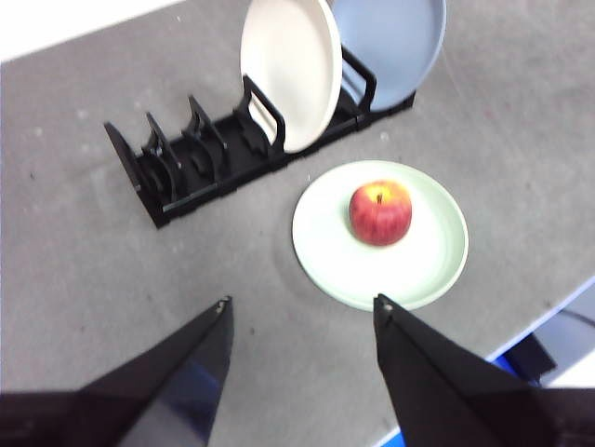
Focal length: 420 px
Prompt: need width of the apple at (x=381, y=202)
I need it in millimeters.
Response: It measures about 70mm.

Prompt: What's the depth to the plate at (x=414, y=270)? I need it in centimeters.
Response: Around 48cm.

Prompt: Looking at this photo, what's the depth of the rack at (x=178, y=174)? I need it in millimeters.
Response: 508mm.

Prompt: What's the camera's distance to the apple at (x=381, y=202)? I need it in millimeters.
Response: Looks like 470mm.

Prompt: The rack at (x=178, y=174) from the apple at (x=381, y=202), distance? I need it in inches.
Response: approx 10in

